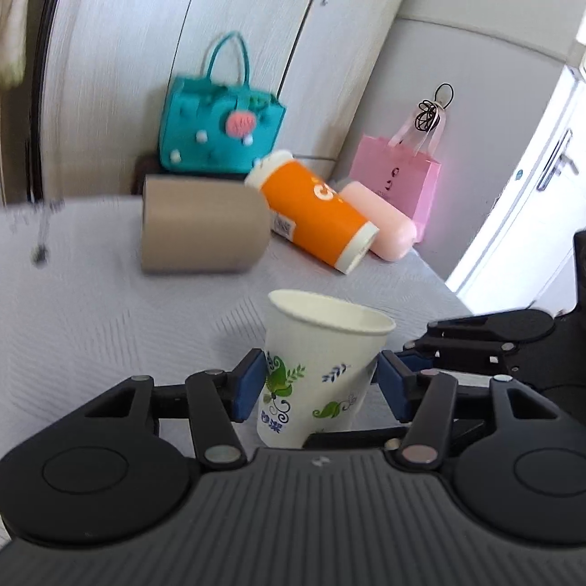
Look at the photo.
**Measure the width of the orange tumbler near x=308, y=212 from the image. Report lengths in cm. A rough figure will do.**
around 7cm

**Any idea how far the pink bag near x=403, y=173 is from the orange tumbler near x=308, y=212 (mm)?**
around 709mm

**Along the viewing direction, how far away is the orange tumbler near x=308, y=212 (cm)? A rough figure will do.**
around 32cm

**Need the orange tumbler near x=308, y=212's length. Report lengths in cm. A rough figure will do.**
around 14cm

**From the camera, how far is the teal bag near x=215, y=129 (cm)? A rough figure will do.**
around 70cm

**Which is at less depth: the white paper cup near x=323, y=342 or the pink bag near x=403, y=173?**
the white paper cup

